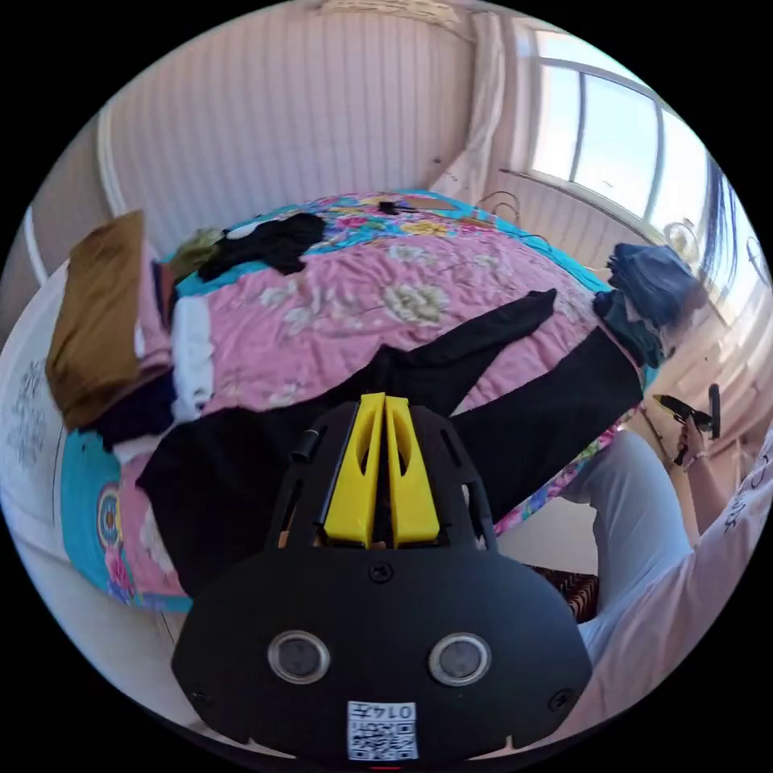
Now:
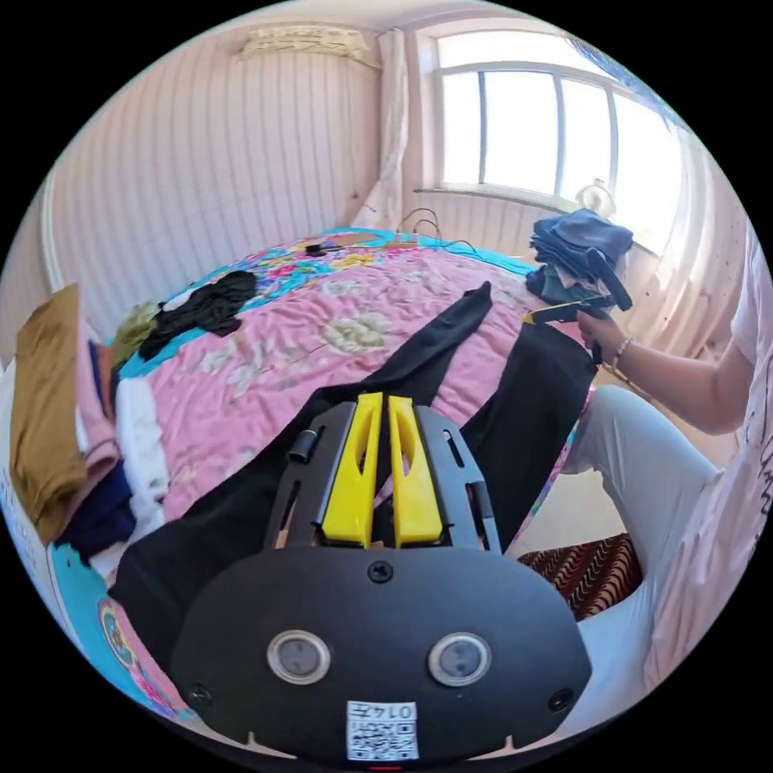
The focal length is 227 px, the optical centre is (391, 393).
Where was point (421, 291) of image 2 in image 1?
[487, 277]
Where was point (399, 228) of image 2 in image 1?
[478, 205]
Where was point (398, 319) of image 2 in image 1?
[458, 300]
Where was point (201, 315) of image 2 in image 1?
[265, 249]
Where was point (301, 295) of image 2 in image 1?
[367, 251]
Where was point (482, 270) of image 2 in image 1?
[553, 274]
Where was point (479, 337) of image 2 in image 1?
[530, 342]
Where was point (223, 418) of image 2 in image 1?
[275, 350]
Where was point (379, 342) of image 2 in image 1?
[435, 318]
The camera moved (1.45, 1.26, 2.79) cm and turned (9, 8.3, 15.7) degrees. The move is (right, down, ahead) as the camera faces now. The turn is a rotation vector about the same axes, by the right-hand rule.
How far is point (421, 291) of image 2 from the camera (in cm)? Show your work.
Match in image 1: (487, 277)
Lens distortion: too large to triangulate
Estimated depth: about 71.8 cm
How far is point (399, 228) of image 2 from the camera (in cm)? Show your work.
Match in image 1: (478, 205)
Lens distortion: too large to triangulate
Estimated depth: about 192.4 cm
